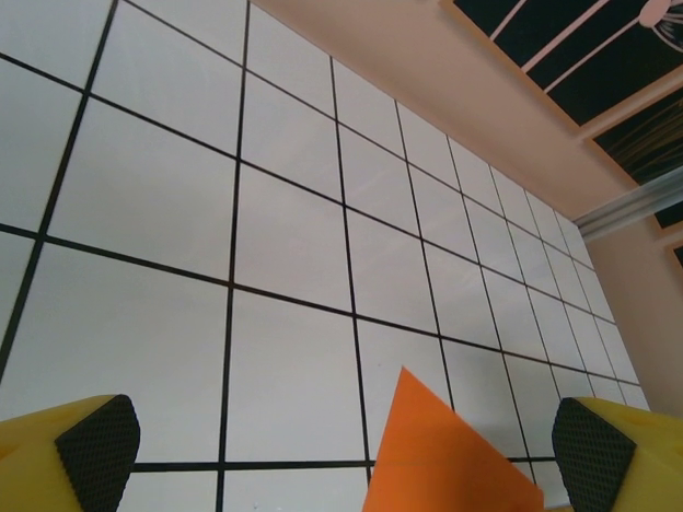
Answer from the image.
The camera is separated from the spot at pixel column 32, row 139 by 22.1 cm.
The spot at pixel column 560, row 287 is at a depth of 62.3 cm.
The spot at pixel column 304, row 184 has a depth from the camera of 34.7 cm.
The distance from the spot at pixel column 335, row 470 to the spot at pixel column 277, row 248 is 14.6 cm.
Taking depth into account, the spot at pixel column 60, row 488 and the spot at pixel column 32, row 139 are 21.3 cm apart.
The spot at pixel column 335, row 470 appears at a camera distance of 25.4 cm.
The spot at pixel column 277, row 248 lies at roughly 30.0 cm from the camera.
